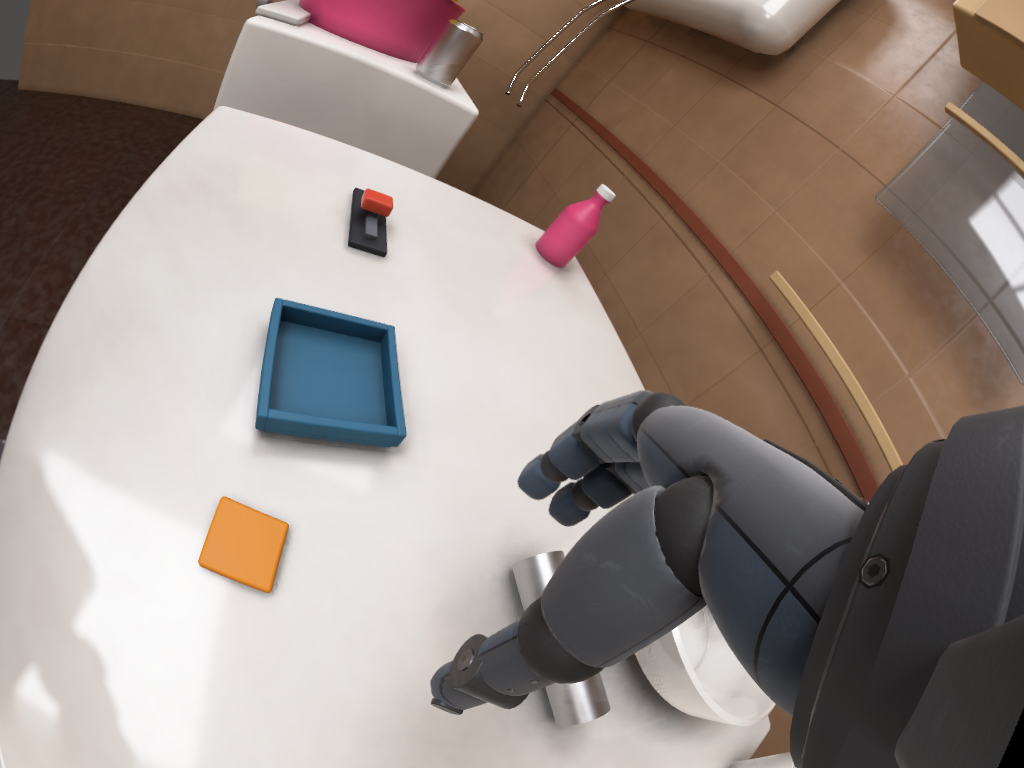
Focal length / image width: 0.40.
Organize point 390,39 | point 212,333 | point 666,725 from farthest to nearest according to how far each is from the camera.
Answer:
point 390,39 → point 666,725 → point 212,333

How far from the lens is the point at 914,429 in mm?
605

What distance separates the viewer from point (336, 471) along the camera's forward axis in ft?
0.920

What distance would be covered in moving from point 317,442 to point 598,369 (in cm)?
44.5

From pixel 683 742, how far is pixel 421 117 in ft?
4.123

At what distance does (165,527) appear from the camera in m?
0.177

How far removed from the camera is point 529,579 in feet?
0.953

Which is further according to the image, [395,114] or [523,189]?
[523,189]

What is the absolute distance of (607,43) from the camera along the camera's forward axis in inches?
64.52

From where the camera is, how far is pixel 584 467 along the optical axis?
15.5 centimetres

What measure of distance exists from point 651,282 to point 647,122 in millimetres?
741

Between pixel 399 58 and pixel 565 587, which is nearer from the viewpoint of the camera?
pixel 565 587

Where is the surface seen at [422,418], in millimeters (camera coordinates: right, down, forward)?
(-80, 31, 362)

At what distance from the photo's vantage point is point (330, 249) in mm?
414

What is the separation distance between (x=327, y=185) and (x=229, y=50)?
1991 millimetres

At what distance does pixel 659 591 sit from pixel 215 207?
0.500 meters

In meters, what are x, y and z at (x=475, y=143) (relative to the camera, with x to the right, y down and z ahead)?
(-0.219, -1.443, 2.165)

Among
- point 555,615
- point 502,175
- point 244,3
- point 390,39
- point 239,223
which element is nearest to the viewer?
point 555,615

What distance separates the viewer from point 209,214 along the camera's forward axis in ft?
1.071

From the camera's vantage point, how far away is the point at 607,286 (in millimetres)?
1448

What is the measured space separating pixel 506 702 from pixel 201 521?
22.3 cm

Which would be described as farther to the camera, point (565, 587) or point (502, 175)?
point (502, 175)

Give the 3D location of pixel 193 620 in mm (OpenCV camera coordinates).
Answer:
(-184, 137, 158)
